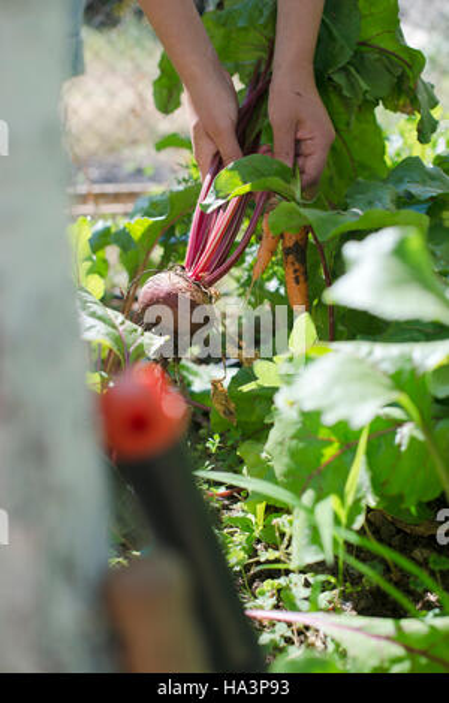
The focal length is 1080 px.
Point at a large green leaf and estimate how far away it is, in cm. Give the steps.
Location: (338, 220)
Endpoints: (270, 220), (427, 220)
Size in pixels = 427 - 270 = 157 px
Actual size ≈ 16.4 cm
Distance from the camera = focal length · actual size / size in pixels = 1080 · 16.4 / 157 = 112.8 cm
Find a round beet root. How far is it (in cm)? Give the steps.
Location: (172, 302)
Endpoints: (139, 296), (210, 304)
Size in pixels = √((210 - 139)² + (304 - 296)²) = 71 px
Actual size ≈ 8.9 cm
Distance from the camera = focal length · actual size / size in pixels = 1080 · 8.9 / 71 = 135.4 cm
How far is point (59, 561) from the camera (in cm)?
74.3
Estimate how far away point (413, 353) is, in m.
0.873
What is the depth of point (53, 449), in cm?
74.1
